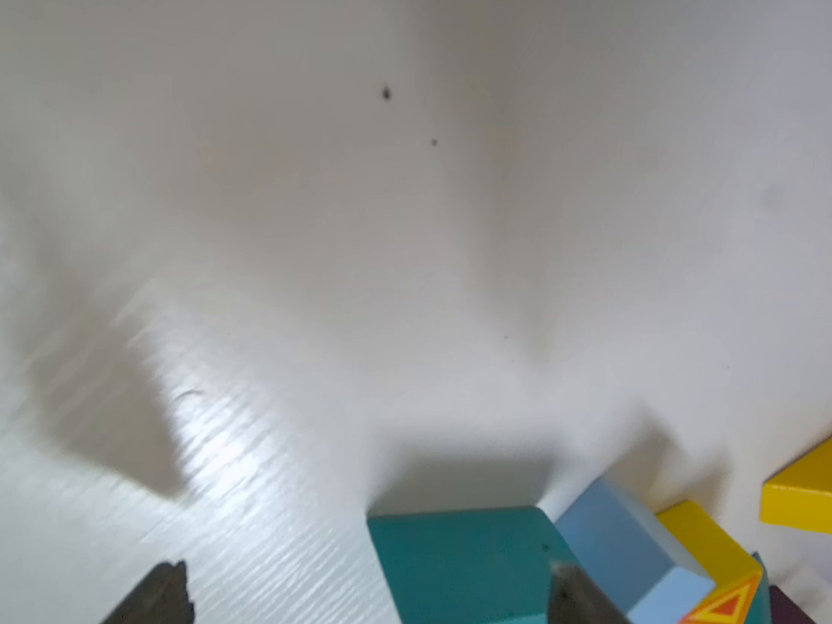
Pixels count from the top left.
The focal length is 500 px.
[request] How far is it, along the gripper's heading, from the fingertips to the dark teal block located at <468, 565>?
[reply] 21 mm
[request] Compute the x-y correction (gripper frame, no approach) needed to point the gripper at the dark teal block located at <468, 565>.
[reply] right: 24 mm, down: 21 mm
